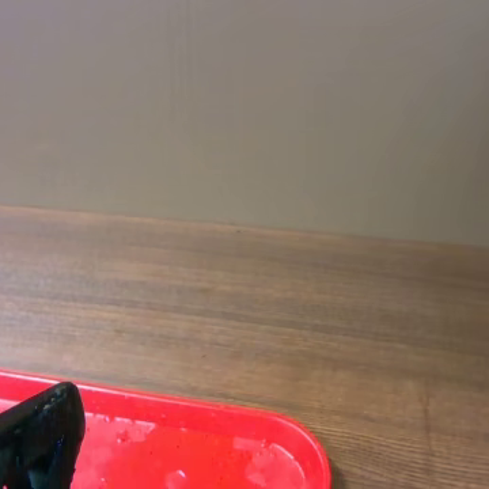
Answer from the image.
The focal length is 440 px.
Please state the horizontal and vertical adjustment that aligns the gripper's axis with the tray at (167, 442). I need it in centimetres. left 9 cm, down 18 cm
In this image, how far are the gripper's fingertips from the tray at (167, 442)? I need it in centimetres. 24 cm
